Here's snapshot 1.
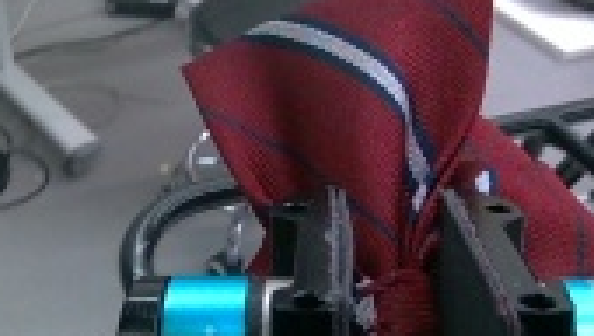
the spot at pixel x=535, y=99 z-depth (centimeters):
202
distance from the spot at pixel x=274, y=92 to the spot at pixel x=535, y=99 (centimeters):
203
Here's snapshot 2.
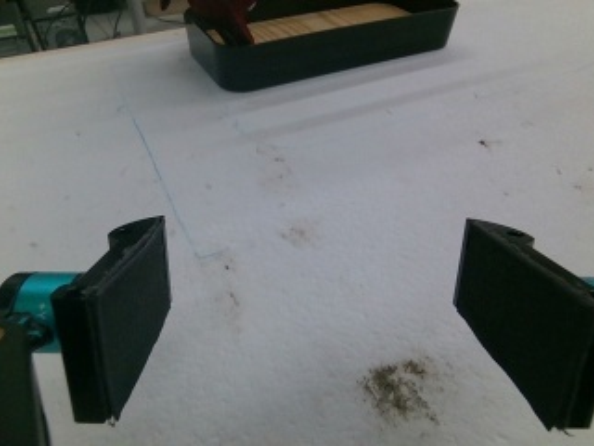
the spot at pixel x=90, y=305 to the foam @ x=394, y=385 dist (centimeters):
10
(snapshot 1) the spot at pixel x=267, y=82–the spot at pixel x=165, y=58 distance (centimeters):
191
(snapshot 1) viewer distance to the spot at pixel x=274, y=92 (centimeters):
11
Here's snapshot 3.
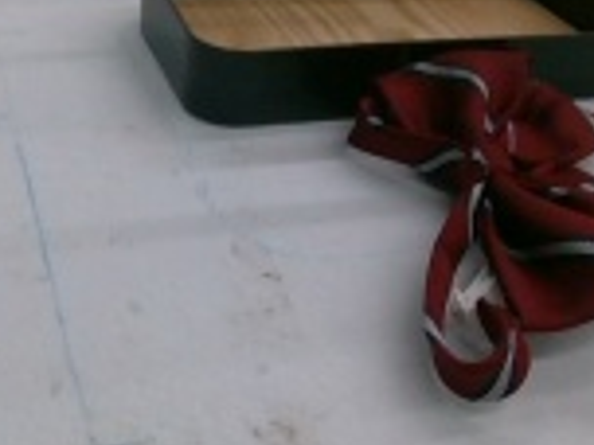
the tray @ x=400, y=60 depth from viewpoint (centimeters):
31
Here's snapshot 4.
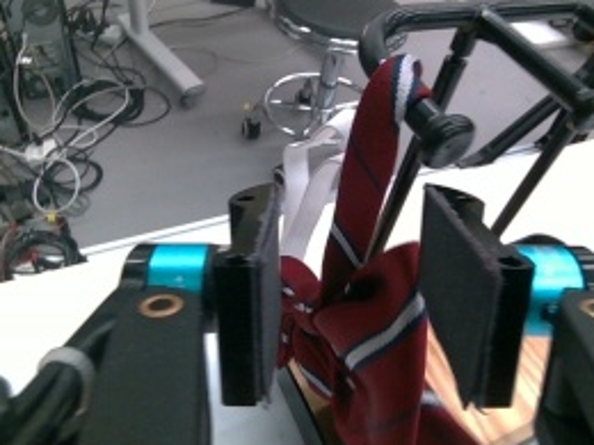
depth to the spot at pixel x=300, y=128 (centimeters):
146
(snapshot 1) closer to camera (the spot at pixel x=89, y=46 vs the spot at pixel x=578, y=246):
spot at pixel x=578, y=246
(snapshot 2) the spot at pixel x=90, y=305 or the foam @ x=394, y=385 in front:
spot at pixel x=90, y=305
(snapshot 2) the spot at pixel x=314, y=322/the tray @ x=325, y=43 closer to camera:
spot at pixel x=314, y=322
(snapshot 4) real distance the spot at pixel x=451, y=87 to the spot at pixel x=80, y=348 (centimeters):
14
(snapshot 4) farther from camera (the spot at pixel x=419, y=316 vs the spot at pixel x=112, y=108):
spot at pixel x=112, y=108
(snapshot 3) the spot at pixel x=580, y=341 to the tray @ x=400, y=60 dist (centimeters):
12
